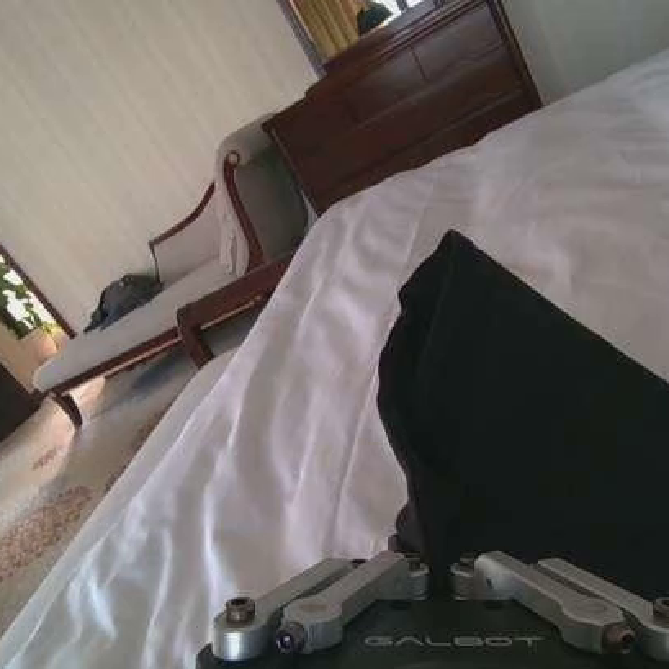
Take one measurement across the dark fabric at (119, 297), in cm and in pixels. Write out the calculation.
Real size: about 43.7 cm
Edges: (91, 315), (153, 278)
Size in pixels = sqrt((153 - 91)^2 + (315 - 278)^2) = 72 px
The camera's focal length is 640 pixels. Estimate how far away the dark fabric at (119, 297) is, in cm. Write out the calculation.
Distance from the camera = focal length * real size / size in pixels = 640 * 43.7 / 72 = 388.4 cm
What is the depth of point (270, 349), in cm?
94.8
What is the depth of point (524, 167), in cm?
103.8
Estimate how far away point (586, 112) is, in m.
1.152
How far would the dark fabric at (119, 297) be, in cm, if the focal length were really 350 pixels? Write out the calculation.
Distance from the camera = focal length * real size / size in pixels = 350 * 43.7 / 72 = 212.4 cm
